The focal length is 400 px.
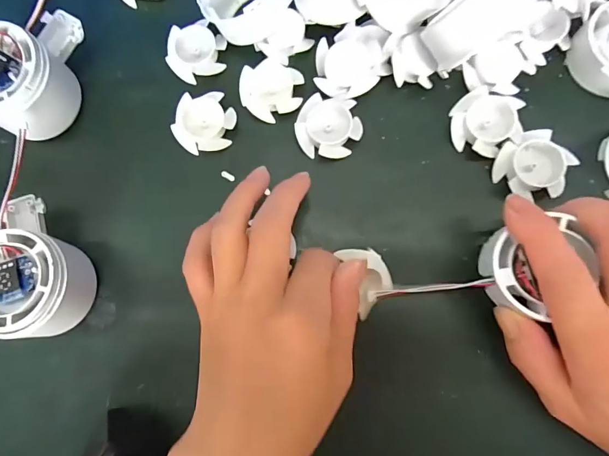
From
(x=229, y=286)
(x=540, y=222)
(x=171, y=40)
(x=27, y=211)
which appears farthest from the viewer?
(x=171, y=40)

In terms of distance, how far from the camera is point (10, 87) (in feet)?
0.711

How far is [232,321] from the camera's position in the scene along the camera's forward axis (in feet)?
0.592

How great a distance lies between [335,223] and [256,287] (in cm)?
8.9

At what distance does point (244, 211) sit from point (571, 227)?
0.163 m

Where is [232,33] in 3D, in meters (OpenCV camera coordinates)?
(-0.049, -0.131, 0.268)

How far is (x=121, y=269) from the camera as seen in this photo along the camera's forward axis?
0.252m

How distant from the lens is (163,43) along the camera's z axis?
27.0 cm

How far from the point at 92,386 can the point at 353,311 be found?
169 mm

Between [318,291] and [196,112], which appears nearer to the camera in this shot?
[318,291]

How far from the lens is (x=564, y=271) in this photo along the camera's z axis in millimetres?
199

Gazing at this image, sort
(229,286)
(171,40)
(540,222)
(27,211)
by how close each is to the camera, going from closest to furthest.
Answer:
(229,286), (540,222), (27,211), (171,40)

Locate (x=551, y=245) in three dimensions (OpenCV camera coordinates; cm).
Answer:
(11.4, 0.8, 20.3)

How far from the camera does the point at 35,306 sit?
0.195 metres

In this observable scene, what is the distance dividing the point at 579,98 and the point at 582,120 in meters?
0.014

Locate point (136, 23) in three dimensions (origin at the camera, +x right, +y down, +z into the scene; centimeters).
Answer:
(-12.2, -14.9, 28.1)

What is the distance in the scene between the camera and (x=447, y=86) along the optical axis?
273mm

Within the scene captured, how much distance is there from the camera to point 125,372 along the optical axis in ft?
0.784

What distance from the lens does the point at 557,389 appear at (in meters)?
0.214

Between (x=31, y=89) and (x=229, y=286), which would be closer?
(x=229, y=286)

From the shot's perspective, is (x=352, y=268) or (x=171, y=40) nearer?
(x=352, y=268)

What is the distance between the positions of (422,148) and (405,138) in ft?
0.041

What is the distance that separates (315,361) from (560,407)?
0.132 meters
